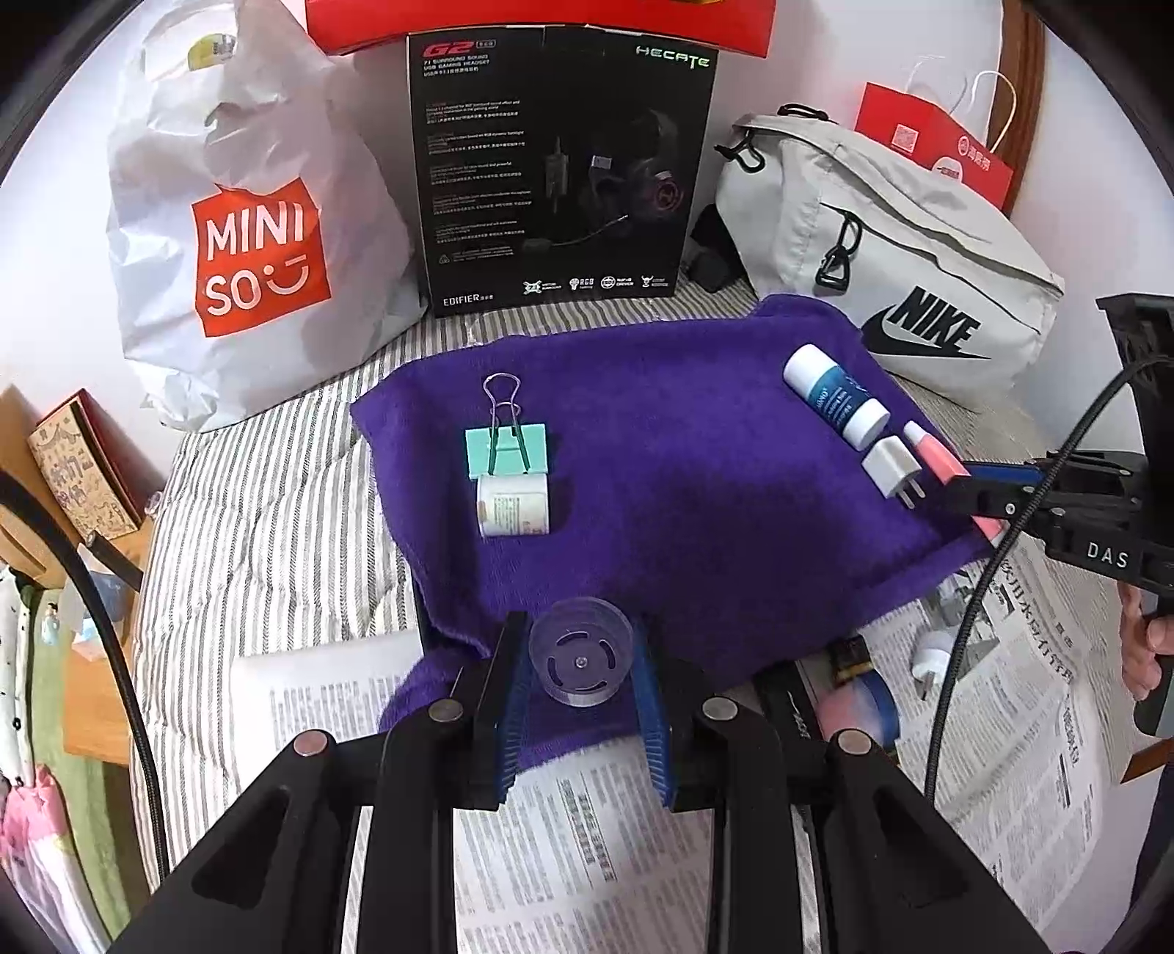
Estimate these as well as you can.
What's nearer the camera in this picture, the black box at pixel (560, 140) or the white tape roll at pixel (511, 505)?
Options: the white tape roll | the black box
the white tape roll
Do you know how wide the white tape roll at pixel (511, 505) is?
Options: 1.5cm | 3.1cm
3.1cm
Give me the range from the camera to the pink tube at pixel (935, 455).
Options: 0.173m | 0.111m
0.173m
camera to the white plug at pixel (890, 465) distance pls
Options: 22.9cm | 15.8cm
22.9cm
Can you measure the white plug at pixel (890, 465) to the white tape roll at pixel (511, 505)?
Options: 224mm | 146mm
224mm
